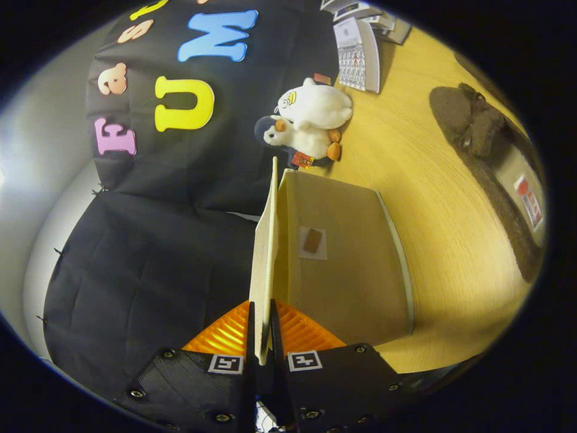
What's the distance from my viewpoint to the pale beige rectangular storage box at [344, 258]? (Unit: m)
0.219 metres
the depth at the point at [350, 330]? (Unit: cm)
16.8 centimetres
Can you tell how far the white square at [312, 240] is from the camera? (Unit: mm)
219 millimetres
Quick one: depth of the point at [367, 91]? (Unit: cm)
33.6 centimetres
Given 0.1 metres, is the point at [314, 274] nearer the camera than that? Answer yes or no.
no
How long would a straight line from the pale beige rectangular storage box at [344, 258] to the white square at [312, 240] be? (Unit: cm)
4.6 centimetres
